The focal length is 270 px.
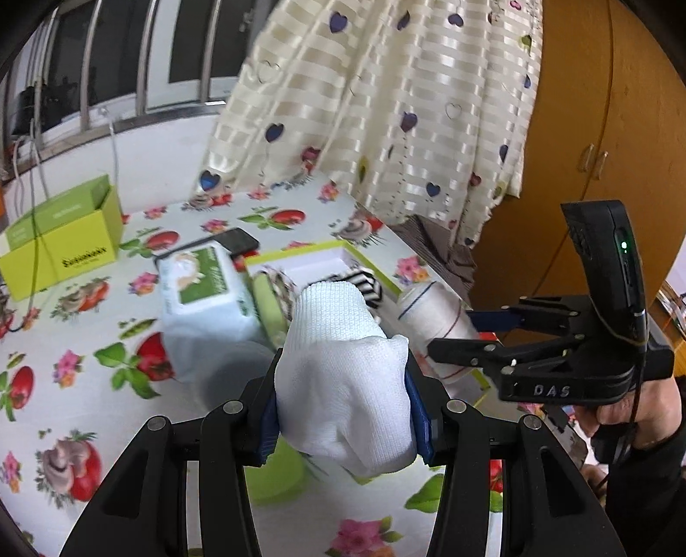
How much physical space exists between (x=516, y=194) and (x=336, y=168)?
25.41 inches

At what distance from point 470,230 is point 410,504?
0.907 metres

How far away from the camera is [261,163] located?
51.8 cm

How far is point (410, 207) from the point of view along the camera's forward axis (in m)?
0.825

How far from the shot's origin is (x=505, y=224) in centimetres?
84.0

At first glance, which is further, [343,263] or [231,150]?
[231,150]

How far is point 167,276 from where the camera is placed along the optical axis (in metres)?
0.228

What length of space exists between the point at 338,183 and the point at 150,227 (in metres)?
0.467

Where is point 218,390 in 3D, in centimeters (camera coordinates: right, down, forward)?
(-8.7, 7.7, 15.9)

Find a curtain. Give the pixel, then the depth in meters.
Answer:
(378, 105), 0.543 meters

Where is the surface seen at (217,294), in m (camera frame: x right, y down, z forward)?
(-0.113, 0.014, 0.221)

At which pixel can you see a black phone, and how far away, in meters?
[238, 240], 0.398 meters

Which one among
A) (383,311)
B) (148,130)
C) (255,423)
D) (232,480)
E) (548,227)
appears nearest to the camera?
(232,480)

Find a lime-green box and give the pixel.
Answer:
(60, 244)

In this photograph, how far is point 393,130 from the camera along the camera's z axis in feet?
1.793

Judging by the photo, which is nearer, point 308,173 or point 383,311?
point 383,311

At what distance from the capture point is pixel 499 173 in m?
0.725

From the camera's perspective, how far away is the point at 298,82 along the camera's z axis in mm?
400

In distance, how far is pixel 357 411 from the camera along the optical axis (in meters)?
0.077

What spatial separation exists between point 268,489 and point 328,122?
0.620m
